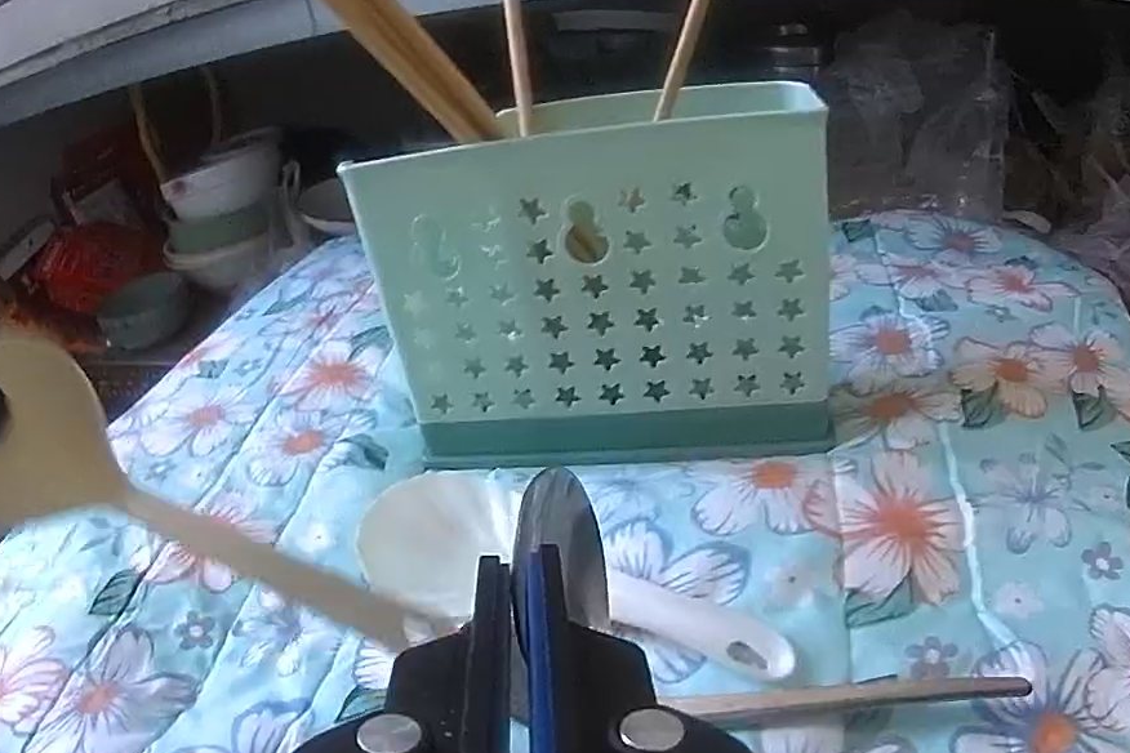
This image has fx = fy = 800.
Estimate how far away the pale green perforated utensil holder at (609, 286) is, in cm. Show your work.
Real span: about 17.8 cm
Opposite edges: (380, 295), (828, 263)
Span in the image = sqrt((828 - 380)^2 + (295 - 263)^2) = 449 px
Depth = focal length * real span / span in the image = 800 * 17.8 / 449 = 31.7 cm
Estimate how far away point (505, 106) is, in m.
0.878
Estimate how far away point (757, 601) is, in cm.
24.8
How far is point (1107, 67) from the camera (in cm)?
53.9
